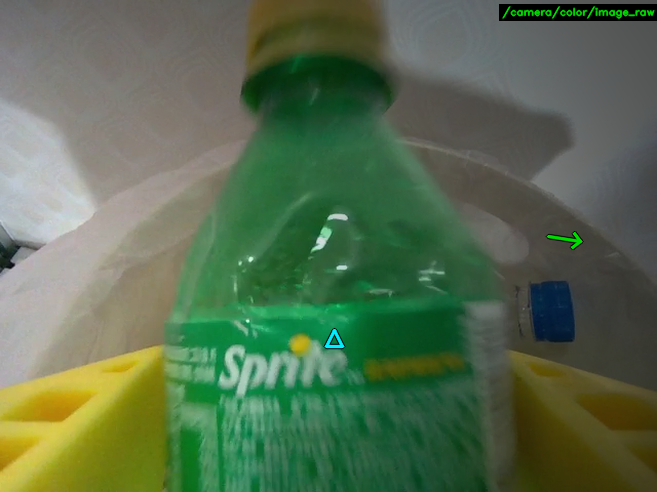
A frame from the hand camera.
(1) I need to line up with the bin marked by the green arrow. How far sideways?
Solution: Close to 12.7 centimetres to the right.
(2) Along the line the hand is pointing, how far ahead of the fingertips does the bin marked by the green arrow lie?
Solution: The bin marked by the green arrow: 11.2 centimetres.
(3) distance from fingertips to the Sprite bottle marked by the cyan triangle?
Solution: I'd put it at 3.3 centimetres.
